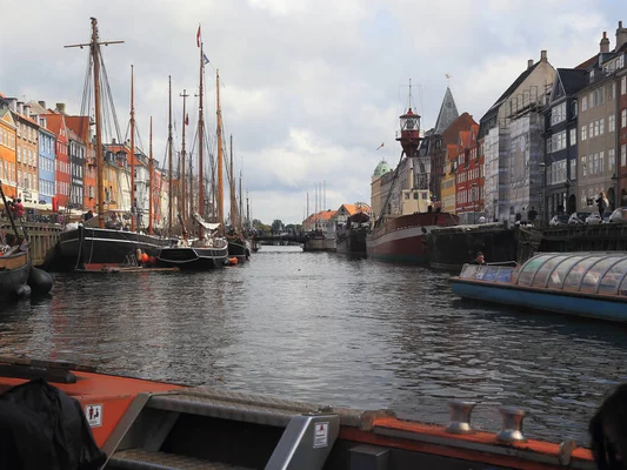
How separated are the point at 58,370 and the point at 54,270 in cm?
5401

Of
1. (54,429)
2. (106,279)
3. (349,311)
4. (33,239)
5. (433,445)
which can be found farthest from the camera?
(33,239)

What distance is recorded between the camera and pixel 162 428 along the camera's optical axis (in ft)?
24.6

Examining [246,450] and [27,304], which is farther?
[27,304]

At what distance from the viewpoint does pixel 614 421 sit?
142 inches

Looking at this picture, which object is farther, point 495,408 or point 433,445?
point 495,408

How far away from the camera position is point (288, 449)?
6314 mm

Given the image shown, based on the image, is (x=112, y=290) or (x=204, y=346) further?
(x=112, y=290)

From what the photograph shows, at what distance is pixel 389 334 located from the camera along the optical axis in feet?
78.2

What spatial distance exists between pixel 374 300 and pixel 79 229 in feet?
84.3

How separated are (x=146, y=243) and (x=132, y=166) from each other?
6.22 m

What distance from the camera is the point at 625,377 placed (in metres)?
16.9

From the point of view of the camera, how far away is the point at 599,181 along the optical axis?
75326mm

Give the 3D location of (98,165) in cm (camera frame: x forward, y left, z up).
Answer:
(5477, 1297, 422)

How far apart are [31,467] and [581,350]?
57.6 ft

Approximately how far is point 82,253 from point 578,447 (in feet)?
174

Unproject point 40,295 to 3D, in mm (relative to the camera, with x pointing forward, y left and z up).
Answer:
(36857, 11074, -2459)

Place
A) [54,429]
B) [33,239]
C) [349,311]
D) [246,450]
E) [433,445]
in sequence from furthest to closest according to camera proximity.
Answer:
1. [33,239]
2. [349,311]
3. [246,450]
4. [433,445]
5. [54,429]

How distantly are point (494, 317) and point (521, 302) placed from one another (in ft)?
7.57

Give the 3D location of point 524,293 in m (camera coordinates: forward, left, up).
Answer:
(30.38, -6.98, -1.93)

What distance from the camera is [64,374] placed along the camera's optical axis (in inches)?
310

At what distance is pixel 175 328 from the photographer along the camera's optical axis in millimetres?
25285

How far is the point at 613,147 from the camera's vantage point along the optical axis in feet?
237
